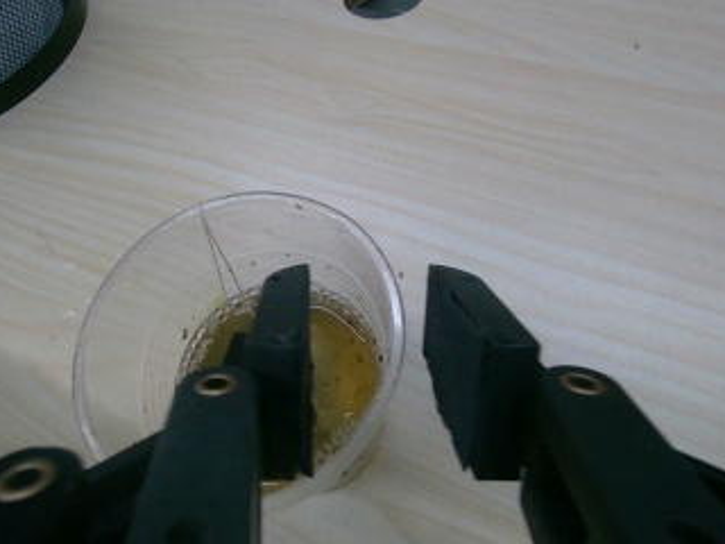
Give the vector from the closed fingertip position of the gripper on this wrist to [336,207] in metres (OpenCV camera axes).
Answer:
(-0.013, -0.036, 0.114)

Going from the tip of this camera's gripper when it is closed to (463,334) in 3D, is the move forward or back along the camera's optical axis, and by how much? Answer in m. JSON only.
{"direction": "back", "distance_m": 0.029}

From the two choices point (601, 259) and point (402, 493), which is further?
point (601, 259)

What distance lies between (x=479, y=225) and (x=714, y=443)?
0.110m

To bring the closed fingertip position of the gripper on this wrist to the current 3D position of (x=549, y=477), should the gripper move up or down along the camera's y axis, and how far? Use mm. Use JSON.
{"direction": "down", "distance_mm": 21}

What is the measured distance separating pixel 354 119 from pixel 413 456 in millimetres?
164

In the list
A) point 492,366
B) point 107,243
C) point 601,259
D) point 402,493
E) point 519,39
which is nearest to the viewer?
point 492,366

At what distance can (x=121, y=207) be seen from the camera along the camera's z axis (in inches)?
9.46

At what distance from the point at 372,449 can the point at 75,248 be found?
0.563ft

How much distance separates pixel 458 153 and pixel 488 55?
0.223 ft

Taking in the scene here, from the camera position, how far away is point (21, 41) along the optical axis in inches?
10.94

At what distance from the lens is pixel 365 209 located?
0.224 meters

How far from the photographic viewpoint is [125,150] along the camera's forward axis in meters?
0.259

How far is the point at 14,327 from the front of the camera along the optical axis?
8.42 inches

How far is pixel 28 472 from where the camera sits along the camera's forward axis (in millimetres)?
54

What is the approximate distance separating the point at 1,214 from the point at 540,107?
11.09 inches

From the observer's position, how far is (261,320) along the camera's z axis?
8.0cm

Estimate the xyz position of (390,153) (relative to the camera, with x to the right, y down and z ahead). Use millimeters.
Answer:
(13, -57, 239)

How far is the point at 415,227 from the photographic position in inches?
8.57

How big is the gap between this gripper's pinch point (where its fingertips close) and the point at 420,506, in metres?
0.092

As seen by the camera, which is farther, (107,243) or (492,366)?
(107,243)

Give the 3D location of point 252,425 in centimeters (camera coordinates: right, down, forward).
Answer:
(-1.4, 1.9, 6.1)

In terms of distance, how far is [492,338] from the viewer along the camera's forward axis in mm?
76

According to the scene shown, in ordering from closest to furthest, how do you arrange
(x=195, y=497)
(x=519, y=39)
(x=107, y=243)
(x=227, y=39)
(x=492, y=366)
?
(x=195, y=497)
(x=492, y=366)
(x=107, y=243)
(x=519, y=39)
(x=227, y=39)

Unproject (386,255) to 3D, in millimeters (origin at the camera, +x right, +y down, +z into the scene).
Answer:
(10, -7, 212)

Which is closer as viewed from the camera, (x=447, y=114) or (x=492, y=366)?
(x=492, y=366)

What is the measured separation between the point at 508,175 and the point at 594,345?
0.271ft
